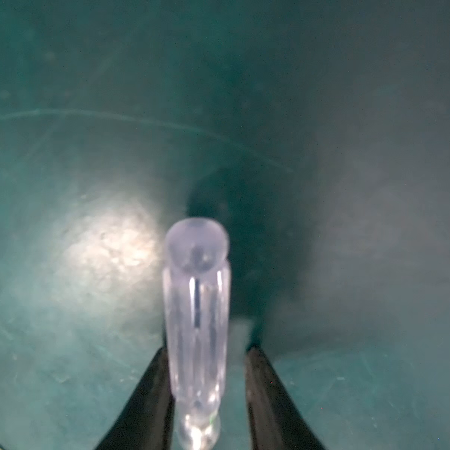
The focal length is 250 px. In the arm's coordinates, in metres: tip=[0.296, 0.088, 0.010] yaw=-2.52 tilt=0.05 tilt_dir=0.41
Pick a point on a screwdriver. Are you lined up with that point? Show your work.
Screwdriver: at (197, 311)
Going straight down, the gripper lands at: (204, 364)
Offset right in the image ≈ -0.002 m
Offset up in the image ≈ 0.026 m
Image right, in the arm's axes = (cos(yaw), sin(yaw)) = (cos(-2.52), sin(-2.52)) = (-0.813, -0.582)
Image up, in the arm's axes = (-sin(yaw), cos(yaw)) = (0.582, -0.813)
Move = offset right * image right + offset up * image up = -0.002 * (-0.813, -0.582) + 0.026 * (0.582, -0.813) = (0.017, -0.020) m
Target = tip + move = (0.296, 0.088) + (0.017, -0.020) = (0.313, 0.068) m
Length of the move = sqrt(0.017^2 + (-0.020)^2) = 0.026 m
Lined up (within 0.02 m)? 0.026 >= 0.02, so no
